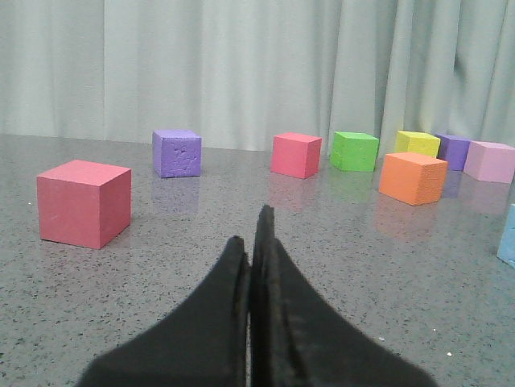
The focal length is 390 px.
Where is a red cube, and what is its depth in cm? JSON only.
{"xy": [83, 195], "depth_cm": 34.1}
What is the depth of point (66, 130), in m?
0.753
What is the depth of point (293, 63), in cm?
75.3
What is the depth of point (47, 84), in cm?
72.7
